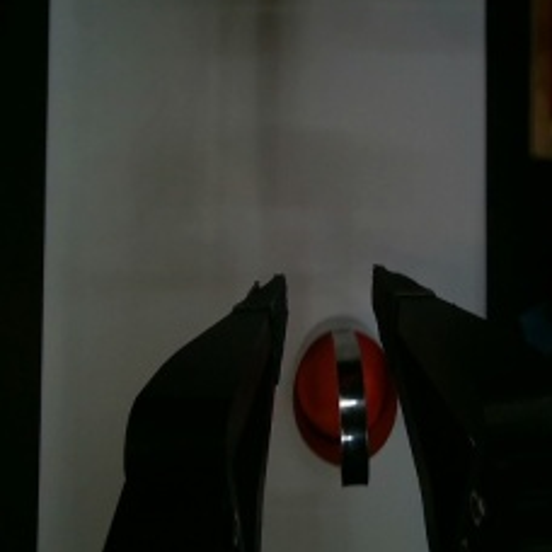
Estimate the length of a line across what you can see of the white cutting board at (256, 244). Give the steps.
Real size ~ 27.7 cm
Edges: (47, 244), (485, 244)
Size in the image = 485 - 47 = 438 px
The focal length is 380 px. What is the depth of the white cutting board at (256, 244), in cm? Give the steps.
Depth = focal length * real size / size in the image = 380 * 27.7 / 438 = 24.0 cm
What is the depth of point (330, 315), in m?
0.234
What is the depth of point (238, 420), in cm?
7.9
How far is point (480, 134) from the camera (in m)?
0.244
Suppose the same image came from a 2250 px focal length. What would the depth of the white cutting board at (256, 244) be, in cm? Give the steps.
Depth = focal length * real size / size in the image = 2250 * 27.7 / 438 = 142.3 cm
